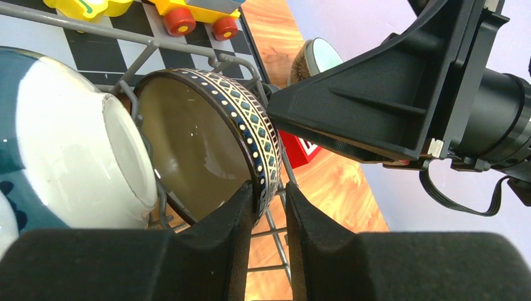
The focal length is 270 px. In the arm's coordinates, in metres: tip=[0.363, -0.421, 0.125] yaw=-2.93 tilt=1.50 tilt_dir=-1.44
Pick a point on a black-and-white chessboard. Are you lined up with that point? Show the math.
Black-and-white chessboard: at (100, 56)
Spot straight below the gripper: (268, 186)
Gap right in the image ~ -0.094 m
Gap up in the image ~ 0.099 m
Image right, in the arm's axes = (cos(yaw), sin(yaw)) = (cos(-2.93), sin(-2.93)) = (-0.978, -0.210)
Image up, in the arm's axes = (-sin(yaw), cos(yaw)) = (0.210, -0.978)
Move = gap right * image right + gap up * image up = -0.094 * (-0.978, -0.210) + 0.099 * (0.210, -0.978) = (0.113, -0.077) m
Target = tip + move = (0.363, -0.421) + (0.113, -0.077) = (0.476, -0.498) m
Distance to move = sqrt(0.113**2 + (-0.077)**2) = 0.137 m
Lined up (within 0.02 m)? 0.137 >= 0.02, so no
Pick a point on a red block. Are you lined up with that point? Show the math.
Red block: at (301, 150)
Spot straight below the gripper: (268, 186)
Gap right in the image ~ 0.139 m
Gap up in the image ~ 0.132 m
Image right, in the arm's axes = (cos(yaw), sin(yaw)) = (cos(-2.93), sin(-2.93)) = (-0.978, -0.210)
Image up, in the arm's axes = (-sin(yaw), cos(yaw)) = (0.210, -0.978)
Move = gap right * image right + gap up * image up = 0.139 * (-0.978, -0.210) + 0.132 * (0.210, -0.978) = (-0.108, -0.158) m
Target = tip + move = (0.363, -0.421) + (-0.108, -0.158) = (0.255, -0.579) m
Distance to move = sqrt((-0.108)**2 + (-0.158)**2) = 0.191 m
Lined up (within 0.02 m)? 0.191 >= 0.02, so no
